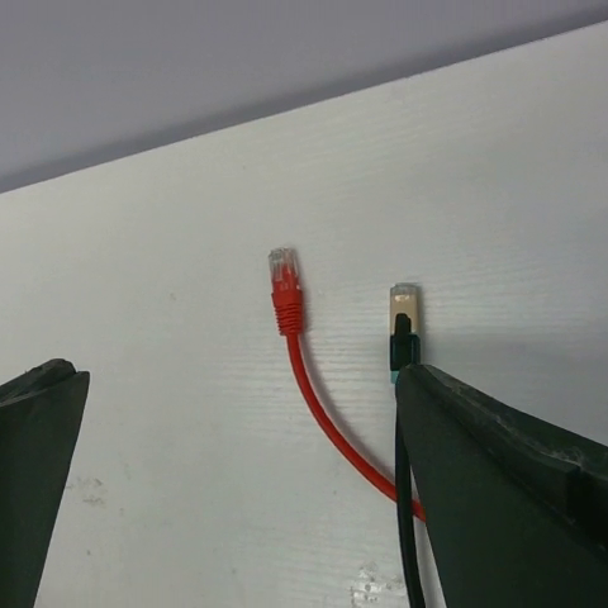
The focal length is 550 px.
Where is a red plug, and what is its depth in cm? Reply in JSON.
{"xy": [281, 259], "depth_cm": 28.1}
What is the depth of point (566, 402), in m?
0.216
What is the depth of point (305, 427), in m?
0.272
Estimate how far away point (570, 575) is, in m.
0.069
